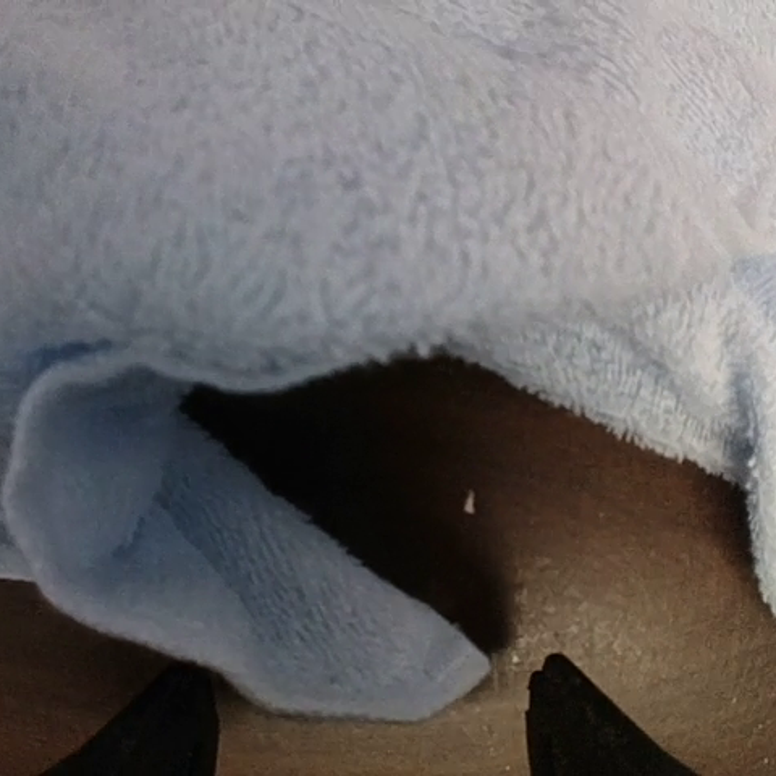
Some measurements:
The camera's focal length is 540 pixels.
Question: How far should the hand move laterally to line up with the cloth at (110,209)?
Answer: 2.5 centimetres to the left

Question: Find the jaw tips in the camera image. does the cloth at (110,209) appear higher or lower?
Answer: higher

